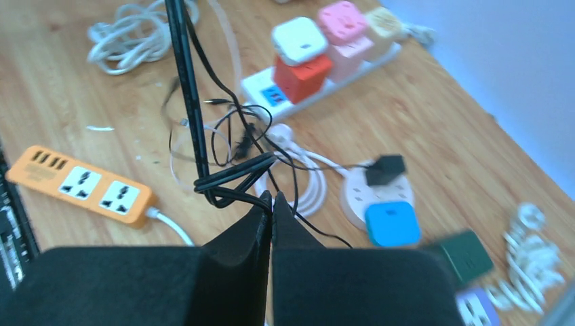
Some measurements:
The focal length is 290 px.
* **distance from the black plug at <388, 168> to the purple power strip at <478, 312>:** 20.9 cm
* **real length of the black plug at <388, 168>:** 5.4 cm
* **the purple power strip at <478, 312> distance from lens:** 35.6 cm
